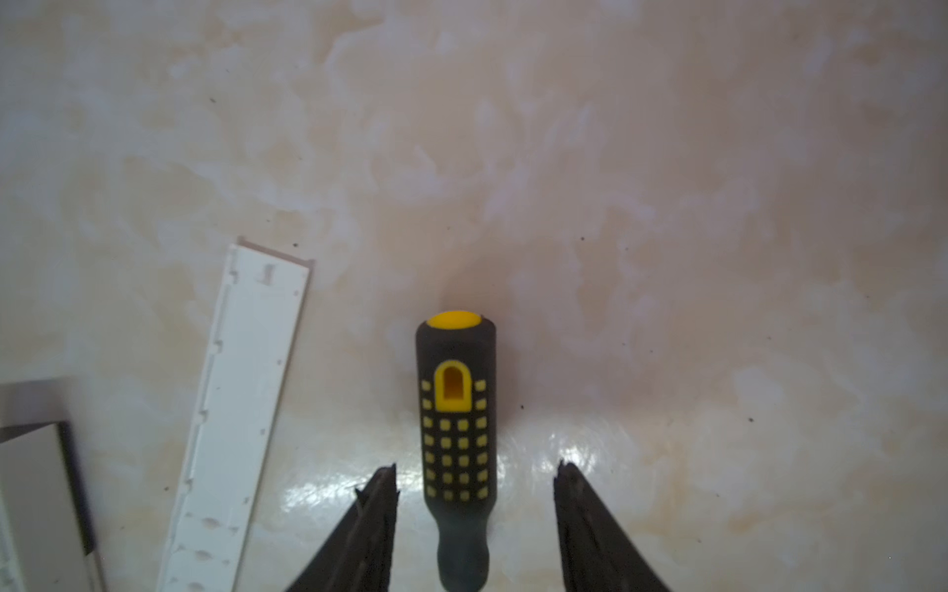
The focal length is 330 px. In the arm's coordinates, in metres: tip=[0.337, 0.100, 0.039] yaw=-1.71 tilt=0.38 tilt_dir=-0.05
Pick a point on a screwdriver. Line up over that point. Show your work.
Screwdriver: at (455, 340)
Where the gripper would land: (468, 466)
Error right in the image ~ -0.003 m
Error up in the image ~ 0.038 m
Image right, in the arm's axes = (cos(yaw), sin(yaw)) = (cos(-1.71), sin(-1.71)) = (-0.139, -0.990)
Image up, in the arm's axes = (-sin(yaw), cos(yaw)) = (0.990, -0.139)
Move = error right * image right + error up * image up = -0.003 * (-0.139, -0.990) + 0.038 * (0.990, -0.139) = (0.038, -0.002) m
Target = tip + move = (0.337, 0.100) + (0.038, -0.002) = (0.375, 0.098) m
Length of the move = sqrt(0.038**2 + (-0.002)**2) = 0.038 m
Lined up before moving (within 0.02 m)? 0.038 >= 0.02, so no
